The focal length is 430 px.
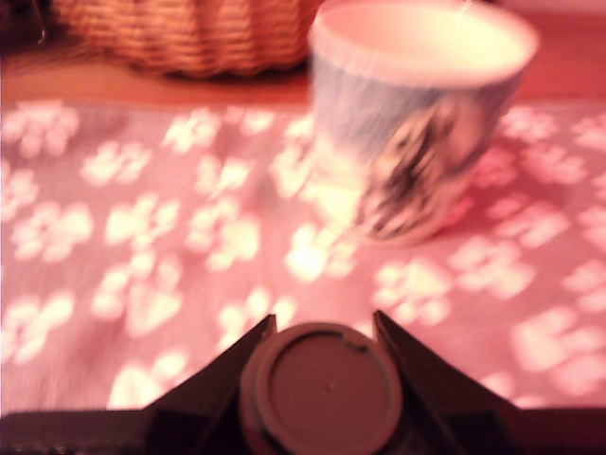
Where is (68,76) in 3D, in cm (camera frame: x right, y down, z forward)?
(-17.4, -11.4, 31.6)

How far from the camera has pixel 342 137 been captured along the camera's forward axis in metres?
0.159

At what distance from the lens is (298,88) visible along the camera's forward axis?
12.64 inches

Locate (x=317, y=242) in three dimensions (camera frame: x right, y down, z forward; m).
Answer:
(0.006, 0.005, 0.206)

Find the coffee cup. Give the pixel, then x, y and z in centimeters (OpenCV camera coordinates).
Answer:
[416,114], at (3.8, -4.0, 14.6)

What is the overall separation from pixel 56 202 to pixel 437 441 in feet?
0.686

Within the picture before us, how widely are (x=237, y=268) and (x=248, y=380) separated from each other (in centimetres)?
10.8

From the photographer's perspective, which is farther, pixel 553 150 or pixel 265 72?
pixel 265 72

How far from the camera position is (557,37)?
0.446 metres

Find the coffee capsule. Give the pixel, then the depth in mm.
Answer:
(322, 390), 83 mm

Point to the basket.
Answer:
(189, 38)

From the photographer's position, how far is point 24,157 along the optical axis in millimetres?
224

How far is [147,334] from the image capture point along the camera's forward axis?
0.544ft

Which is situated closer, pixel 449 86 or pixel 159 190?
pixel 449 86

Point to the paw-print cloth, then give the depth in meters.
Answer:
[142, 246], 0.197 meters

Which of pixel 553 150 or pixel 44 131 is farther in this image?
pixel 553 150

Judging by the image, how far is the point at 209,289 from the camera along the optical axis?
0.183 meters

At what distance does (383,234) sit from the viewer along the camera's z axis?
19.1 centimetres

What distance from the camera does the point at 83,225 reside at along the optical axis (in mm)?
205

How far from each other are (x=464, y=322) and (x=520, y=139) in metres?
0.164
